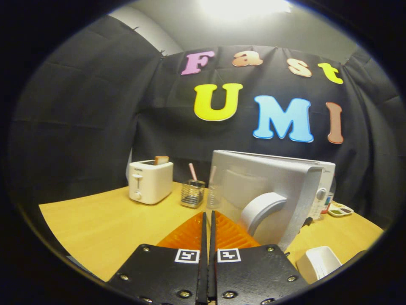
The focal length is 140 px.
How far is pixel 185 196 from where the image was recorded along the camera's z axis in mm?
496

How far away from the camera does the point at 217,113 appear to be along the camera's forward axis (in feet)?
2.566

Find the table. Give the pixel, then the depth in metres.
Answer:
[105,229], 0.234 metres

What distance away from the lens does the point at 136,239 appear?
0.232m

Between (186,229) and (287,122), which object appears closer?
(186,229)

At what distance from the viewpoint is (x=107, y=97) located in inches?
26.94

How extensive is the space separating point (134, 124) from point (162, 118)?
0.249m

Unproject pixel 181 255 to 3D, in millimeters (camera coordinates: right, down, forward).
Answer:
(-14, 69, 59)

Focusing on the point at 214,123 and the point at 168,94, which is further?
the point at 168,94

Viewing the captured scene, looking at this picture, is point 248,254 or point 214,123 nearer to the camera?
point 248,254

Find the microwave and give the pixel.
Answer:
(274, 190)

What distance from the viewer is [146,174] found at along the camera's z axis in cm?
45.8

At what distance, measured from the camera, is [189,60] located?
0.925 m

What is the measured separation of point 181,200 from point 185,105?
0.673 m

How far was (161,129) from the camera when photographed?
0.911 m

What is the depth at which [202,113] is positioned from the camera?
2.672 feet

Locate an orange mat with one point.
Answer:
(189, 233)

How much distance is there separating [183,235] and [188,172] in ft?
2.473

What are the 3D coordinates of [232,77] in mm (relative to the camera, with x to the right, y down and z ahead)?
(185, -585, 787)

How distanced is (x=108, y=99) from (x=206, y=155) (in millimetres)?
788
